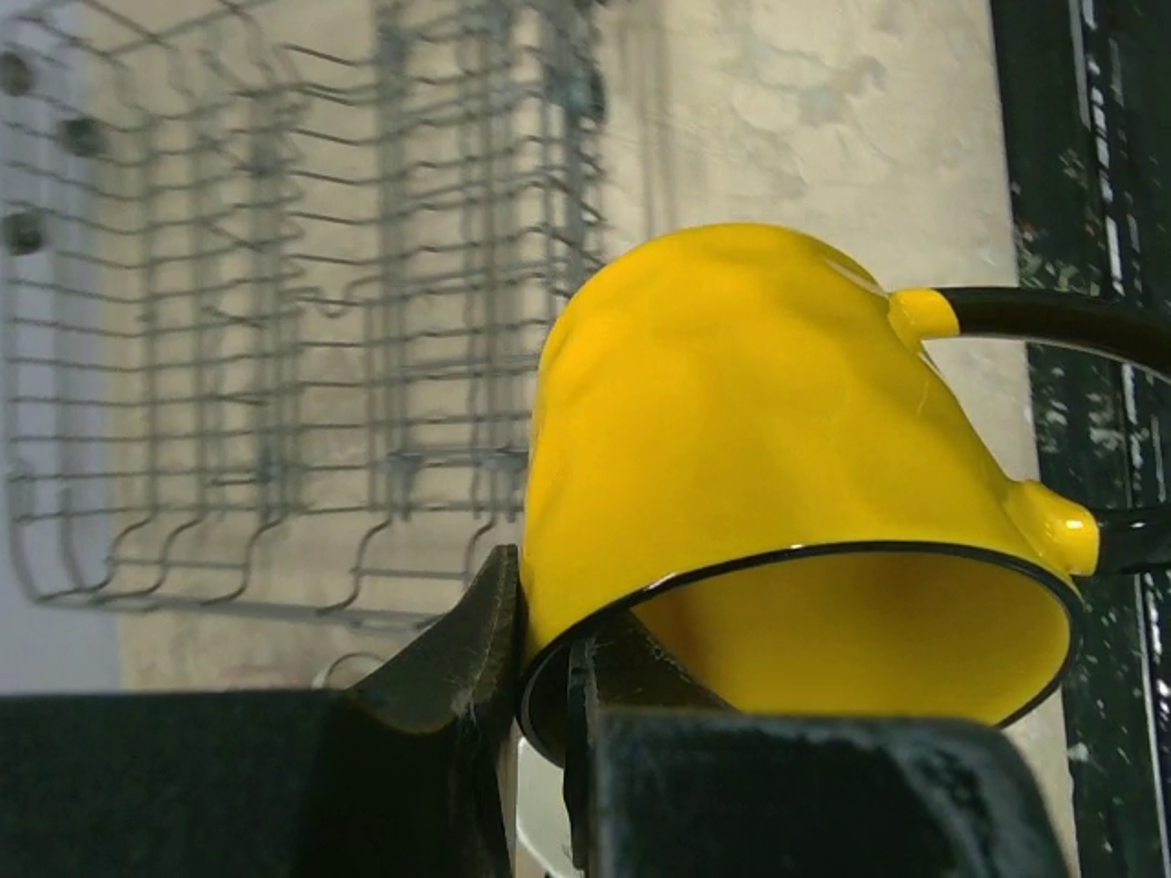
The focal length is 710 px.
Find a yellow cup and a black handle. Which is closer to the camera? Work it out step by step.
Yellow cup: at (762, 474), depth ≈ 9.6 cm
Black handle: at (1117, 330), depth ≈ 12.3 cm
Comparison: 9.6 < 12.3
Closer: yellow cup
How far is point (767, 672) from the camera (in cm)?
15.6
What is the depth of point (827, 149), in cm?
38.9
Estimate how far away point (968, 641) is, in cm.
13.3
